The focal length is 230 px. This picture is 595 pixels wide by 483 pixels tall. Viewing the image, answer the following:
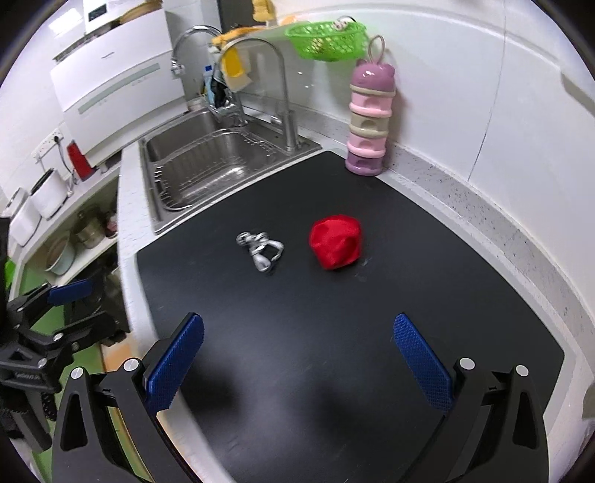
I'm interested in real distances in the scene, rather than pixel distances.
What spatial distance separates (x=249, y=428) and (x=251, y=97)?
915 millimetres

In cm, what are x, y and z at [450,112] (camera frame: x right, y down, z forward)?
(23.5, -21.9, 24.8)

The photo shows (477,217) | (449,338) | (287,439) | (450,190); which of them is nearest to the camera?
(287,439)

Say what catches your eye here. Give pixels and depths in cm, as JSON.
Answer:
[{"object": "mat", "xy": [334, 352], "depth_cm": 23.0}, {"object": "red wad", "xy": [335, 242], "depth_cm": 26.5}, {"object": "ribbon", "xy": [260, 250], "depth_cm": 31.3}]

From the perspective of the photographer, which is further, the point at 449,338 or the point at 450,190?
the point at 450,190

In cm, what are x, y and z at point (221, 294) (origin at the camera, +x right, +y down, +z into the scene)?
(-10.2, 5.5, 28.3)

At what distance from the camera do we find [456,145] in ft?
0.907

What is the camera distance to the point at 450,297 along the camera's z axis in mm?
252

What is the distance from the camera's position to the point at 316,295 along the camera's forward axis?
0.274 m

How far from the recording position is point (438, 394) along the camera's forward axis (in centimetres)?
6.0

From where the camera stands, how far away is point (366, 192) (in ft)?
1.251

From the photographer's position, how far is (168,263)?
0.320 metres

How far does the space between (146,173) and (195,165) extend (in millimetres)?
167

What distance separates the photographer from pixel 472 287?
0.836 feet

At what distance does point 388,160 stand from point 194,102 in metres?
0.984

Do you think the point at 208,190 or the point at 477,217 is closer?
the point at 477,217

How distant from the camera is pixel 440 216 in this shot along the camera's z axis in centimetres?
33.6

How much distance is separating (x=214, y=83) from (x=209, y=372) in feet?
3.181
